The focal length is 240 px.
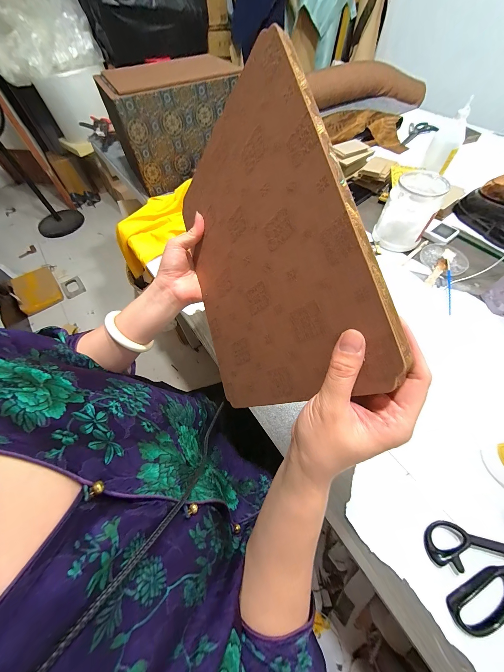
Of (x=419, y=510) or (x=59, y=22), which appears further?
(x=59, y=22)

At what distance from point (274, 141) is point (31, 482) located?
32.7 centimetres

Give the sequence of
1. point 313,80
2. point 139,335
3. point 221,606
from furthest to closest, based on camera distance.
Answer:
point 313,80
point 139,335
point 221,606

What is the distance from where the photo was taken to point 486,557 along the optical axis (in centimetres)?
30.6

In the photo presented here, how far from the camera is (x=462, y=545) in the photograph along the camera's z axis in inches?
12.07

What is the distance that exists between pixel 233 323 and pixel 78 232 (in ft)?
7.003

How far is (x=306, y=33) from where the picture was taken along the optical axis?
1.526m

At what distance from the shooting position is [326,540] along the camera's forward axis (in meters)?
0.922

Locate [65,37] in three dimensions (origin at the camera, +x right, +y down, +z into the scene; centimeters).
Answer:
(-95.1, -152.4, 120.7)

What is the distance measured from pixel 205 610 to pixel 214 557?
0.033 metres

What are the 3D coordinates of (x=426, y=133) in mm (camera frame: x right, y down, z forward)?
(703, -815, 952)

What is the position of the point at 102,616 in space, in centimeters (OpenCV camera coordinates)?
(-8.7, 16.3, 13.7)

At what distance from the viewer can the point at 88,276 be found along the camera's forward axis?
5.526 feet

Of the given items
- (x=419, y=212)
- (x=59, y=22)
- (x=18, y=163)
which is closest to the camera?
(x=419, y=212)

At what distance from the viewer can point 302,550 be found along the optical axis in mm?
210

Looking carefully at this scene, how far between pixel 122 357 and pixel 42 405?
180 mm

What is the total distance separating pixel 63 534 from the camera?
0.475 feet

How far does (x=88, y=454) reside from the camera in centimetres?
19.0

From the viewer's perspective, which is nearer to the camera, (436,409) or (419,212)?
(436,409)

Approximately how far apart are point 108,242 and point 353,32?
217.6 cm

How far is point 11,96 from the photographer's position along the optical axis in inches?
55.31

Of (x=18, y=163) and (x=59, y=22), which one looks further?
(x=18, y=163)

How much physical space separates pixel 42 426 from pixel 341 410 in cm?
22.5
